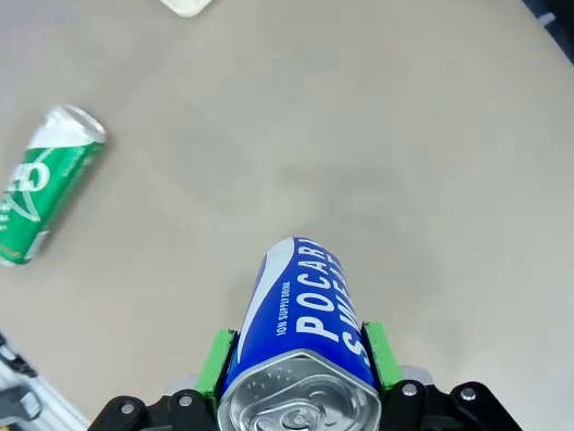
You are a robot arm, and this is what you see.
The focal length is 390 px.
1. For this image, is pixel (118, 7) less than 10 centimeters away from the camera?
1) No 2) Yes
1
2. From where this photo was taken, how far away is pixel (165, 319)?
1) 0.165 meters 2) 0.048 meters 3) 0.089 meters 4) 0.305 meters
4
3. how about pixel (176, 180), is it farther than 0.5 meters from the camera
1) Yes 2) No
2
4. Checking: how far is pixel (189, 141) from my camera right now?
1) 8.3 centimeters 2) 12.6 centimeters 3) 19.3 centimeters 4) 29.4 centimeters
4
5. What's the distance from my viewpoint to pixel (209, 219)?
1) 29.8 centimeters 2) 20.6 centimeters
1
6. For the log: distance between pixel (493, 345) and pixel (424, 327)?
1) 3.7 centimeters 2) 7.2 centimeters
2
